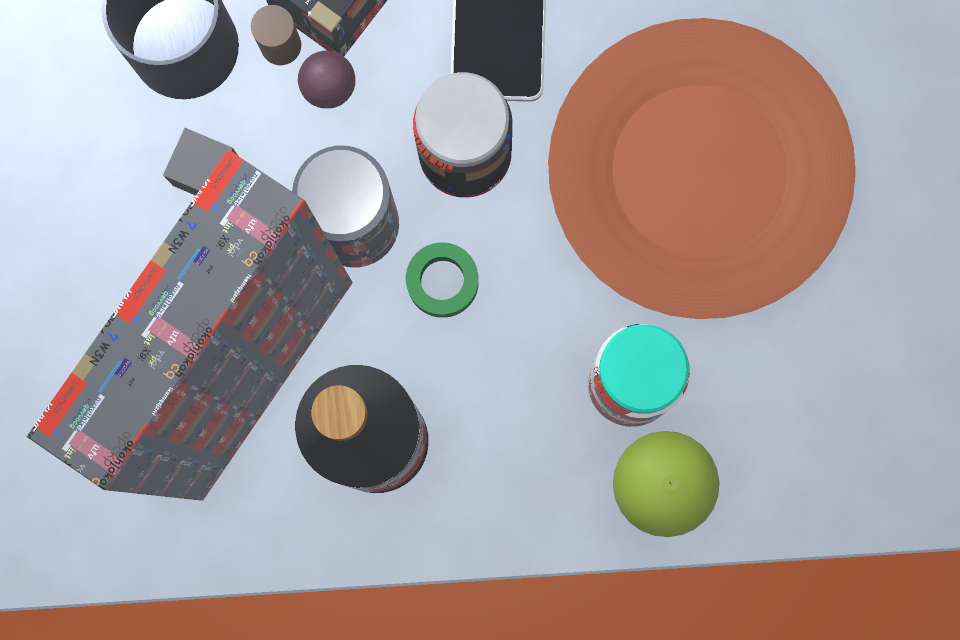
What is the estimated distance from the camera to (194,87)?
4.069 feet

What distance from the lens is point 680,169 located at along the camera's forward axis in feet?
4.104

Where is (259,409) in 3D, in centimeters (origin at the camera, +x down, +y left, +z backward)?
(6.5, 15.9, -121.1)

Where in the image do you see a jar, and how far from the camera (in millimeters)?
(638, 375), 1117 millimeters

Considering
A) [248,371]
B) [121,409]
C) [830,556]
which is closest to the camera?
[121,409]

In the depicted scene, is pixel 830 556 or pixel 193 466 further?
pixel 830 556

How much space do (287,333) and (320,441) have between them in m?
0.142

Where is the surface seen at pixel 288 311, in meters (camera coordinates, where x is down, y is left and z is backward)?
(-0.006, 0.124, -1.088)

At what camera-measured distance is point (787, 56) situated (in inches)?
49.22

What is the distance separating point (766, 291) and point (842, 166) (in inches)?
4.32

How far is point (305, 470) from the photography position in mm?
1230

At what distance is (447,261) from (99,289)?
0.260m

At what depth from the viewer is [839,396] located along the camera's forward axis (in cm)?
123.3

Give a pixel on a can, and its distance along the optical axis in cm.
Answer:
(350,203), 113.0 cm

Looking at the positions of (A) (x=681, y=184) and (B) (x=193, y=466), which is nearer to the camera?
(B) (x=193, y=466)

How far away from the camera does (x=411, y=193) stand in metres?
1.255

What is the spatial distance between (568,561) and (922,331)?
1.022 feet

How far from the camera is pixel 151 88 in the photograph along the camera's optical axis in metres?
1.264

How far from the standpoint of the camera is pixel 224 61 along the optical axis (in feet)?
4.061
